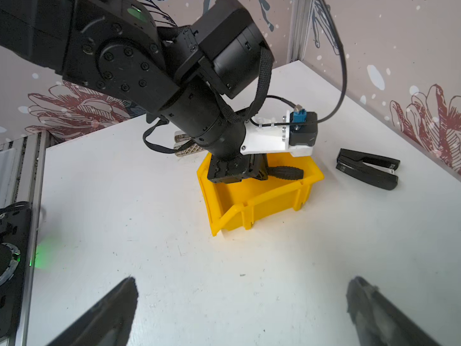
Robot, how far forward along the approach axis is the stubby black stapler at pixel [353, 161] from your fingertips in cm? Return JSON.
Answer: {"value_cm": 29.1}
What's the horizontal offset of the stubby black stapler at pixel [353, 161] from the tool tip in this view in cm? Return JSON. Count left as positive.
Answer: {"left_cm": -20.6}
